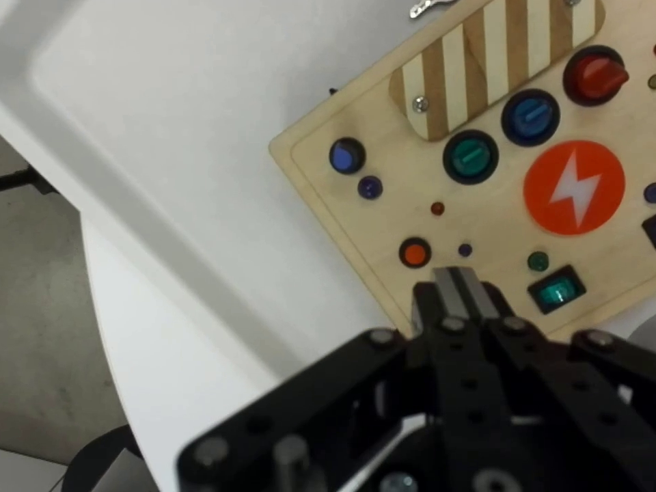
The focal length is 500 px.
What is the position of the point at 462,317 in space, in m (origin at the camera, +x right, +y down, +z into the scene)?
(0.036, 0.019, 0.133)

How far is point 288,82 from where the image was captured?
9.24 inches

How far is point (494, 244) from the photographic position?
206 millimetres

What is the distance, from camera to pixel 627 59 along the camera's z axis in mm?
179

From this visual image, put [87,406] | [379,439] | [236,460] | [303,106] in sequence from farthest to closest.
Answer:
[87,406], [303,106], [379,439], [236,460]

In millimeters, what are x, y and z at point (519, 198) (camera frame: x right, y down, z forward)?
(78, -19, 199)

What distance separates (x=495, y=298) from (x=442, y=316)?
0.059ft

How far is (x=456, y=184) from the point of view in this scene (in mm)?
202

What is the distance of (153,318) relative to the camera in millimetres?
290

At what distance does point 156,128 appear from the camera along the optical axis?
252 millimetres

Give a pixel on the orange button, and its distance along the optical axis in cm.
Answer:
(415,253), 21.1 cm

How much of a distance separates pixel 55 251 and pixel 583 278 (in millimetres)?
1187

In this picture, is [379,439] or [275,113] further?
[275,113]

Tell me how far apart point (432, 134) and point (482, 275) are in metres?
0.064

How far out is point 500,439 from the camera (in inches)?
3.19

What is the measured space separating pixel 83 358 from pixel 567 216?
4.184 feet

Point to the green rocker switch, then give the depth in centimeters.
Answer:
(556, 290), 20.3 centimeters

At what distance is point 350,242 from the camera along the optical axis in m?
0.219

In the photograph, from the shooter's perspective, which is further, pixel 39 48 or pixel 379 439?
pixel 39 48
